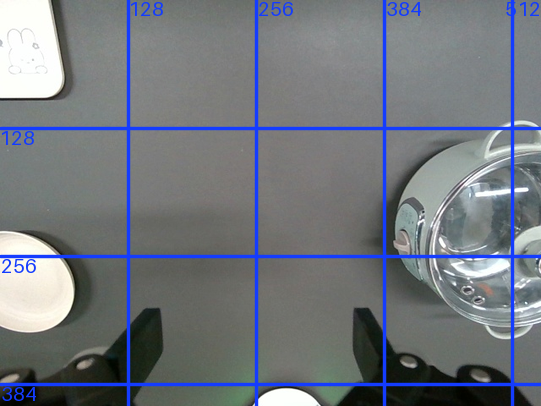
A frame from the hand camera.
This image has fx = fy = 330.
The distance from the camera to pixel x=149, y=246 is 57.2 cm.
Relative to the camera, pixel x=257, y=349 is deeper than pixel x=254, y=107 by 12.2 cm.
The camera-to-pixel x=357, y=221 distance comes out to 54.9 cm.
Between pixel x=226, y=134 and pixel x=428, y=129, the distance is 31.5 cm.
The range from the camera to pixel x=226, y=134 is 51.6 cm.
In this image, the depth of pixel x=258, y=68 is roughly 48.7 cm.
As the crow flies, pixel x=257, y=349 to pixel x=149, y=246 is 28.2 cm.
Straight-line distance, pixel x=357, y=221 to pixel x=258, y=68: 29.0 cm.
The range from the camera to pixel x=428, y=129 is 50.4 cm.
